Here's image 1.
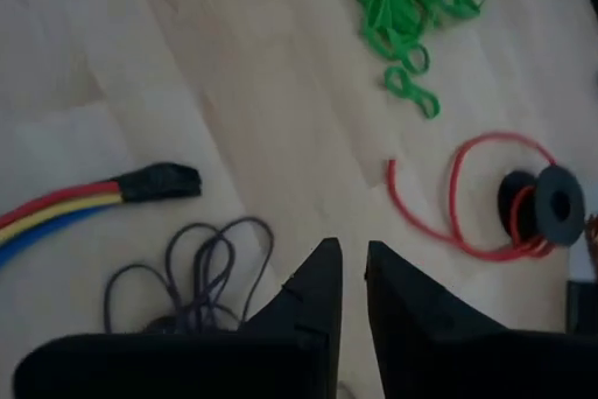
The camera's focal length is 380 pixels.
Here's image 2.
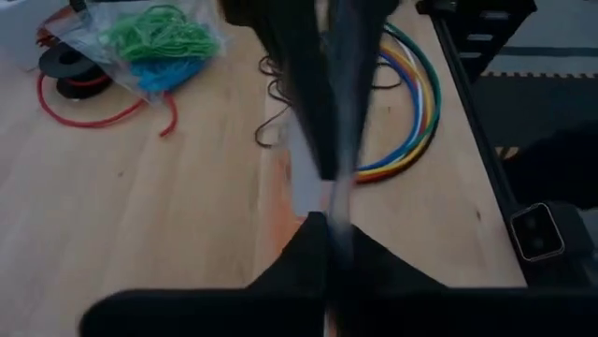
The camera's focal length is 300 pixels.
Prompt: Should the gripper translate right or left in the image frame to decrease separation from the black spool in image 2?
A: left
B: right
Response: A

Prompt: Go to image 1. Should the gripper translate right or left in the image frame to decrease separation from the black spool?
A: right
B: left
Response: A

